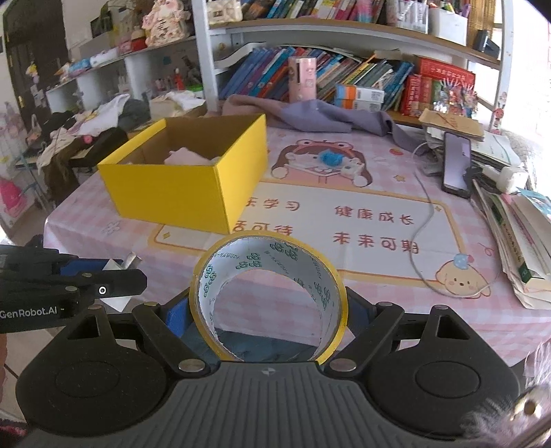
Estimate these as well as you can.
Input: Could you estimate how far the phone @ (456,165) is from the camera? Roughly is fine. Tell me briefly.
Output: About 437 mm from the camera.
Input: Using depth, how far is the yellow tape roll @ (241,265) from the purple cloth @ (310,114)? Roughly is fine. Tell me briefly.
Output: Close to 604 mm.
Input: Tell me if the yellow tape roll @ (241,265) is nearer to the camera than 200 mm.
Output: Yes
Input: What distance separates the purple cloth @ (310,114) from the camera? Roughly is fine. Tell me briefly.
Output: Approximately 631 mm.
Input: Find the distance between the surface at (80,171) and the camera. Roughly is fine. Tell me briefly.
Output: 742 mm.
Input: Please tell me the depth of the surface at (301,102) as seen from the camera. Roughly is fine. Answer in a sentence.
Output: It's 641 mm away.
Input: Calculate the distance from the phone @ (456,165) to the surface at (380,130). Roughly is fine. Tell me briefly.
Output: About 252 mm.
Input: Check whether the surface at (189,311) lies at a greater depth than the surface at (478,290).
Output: No
